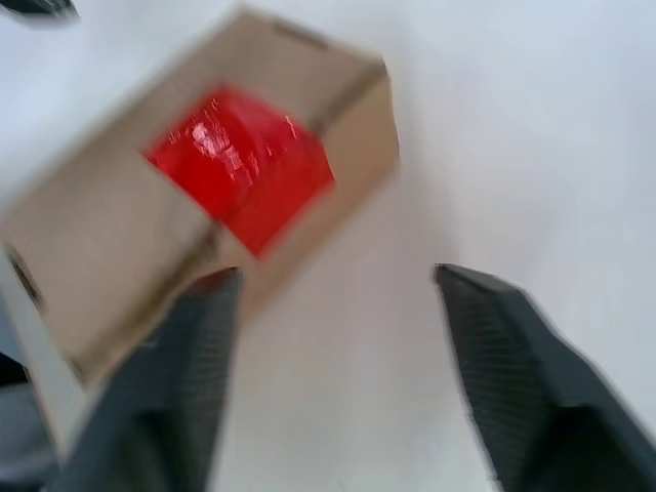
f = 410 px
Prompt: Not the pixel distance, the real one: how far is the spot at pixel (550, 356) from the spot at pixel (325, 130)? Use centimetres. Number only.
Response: 10.7

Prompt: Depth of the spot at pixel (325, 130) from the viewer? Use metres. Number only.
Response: 0.147

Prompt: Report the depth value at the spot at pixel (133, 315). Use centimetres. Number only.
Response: 13.0

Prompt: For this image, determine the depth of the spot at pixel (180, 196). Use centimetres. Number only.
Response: 14.6

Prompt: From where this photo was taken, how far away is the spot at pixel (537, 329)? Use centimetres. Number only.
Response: 6.7

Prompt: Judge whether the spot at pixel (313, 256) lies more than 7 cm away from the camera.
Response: Yep.

